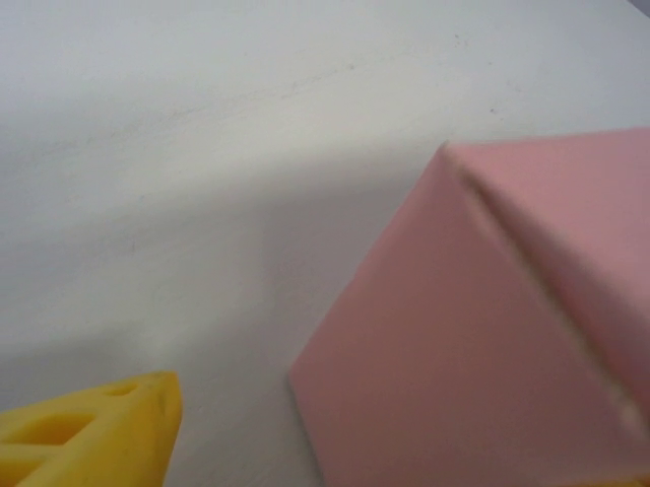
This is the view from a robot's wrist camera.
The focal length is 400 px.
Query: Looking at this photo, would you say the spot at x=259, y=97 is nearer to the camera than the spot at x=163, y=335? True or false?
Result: false
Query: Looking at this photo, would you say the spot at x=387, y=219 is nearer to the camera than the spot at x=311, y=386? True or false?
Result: false
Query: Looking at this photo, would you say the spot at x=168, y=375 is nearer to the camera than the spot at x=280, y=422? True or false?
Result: true
